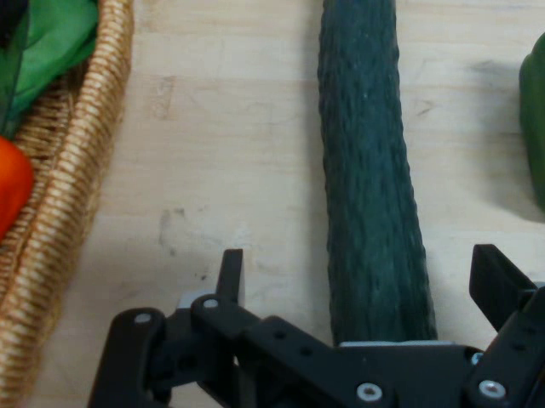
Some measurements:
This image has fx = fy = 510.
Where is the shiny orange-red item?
In the basket
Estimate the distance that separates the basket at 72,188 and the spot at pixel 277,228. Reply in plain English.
Somewhere around 10.0 cm.
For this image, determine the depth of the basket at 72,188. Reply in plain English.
16.2 cm or so.
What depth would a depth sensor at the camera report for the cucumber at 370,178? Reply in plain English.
Maybe 20.9 cm.
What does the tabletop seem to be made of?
Light-coloured wood
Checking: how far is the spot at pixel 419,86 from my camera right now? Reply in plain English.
26.1 cm, roughly.
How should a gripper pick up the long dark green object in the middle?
Grip it gently across its narrow width, near the middle of its length, so it stays balanced.
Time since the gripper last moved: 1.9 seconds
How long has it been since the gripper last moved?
It has been 1.9 seconds since the gripper last moved.
